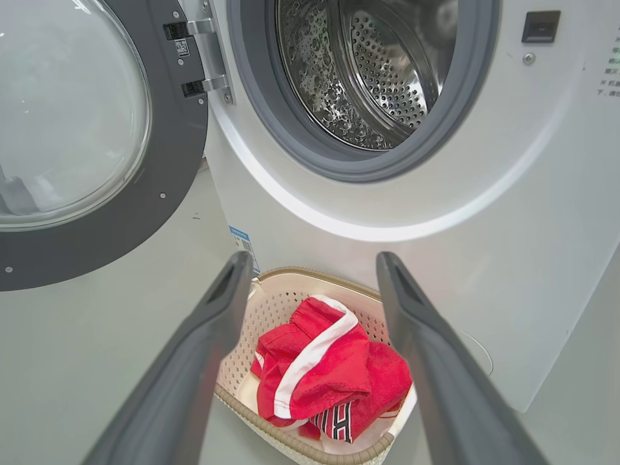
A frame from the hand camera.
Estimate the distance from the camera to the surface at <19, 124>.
Approx. 0.321 m
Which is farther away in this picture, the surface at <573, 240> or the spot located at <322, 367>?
The spot located at <322, 367>
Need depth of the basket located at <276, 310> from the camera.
Approx. 0.540 m
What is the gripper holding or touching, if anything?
The gripper does not appear to be holding anything.
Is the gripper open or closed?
It is open.
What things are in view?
A washing machine with its door open, a basket, red and white clothing, and two gripper fingers.
